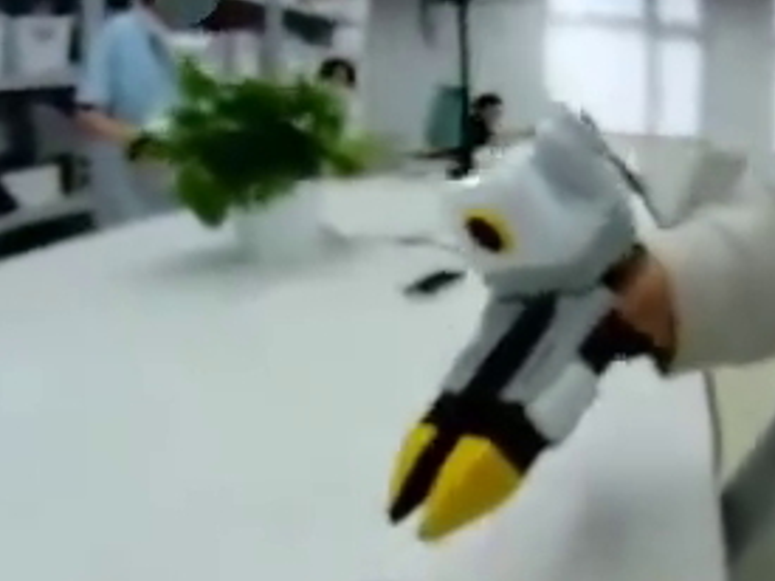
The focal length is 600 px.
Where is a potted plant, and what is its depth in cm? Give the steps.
Pixel: (257, 148)
Opposite edges: (208, 225), (295, 79)
Apparent size = √((295 − 208)² + (225 − 79)²) = 170 px
True size ≈ 25.6 cm
Distance = focal length × true size ÷ apparent size = 600 × 25.6 ÷ 170 = 90.4 cm
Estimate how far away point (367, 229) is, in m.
1.14
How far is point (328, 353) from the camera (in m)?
0.57
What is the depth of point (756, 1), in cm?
348.3
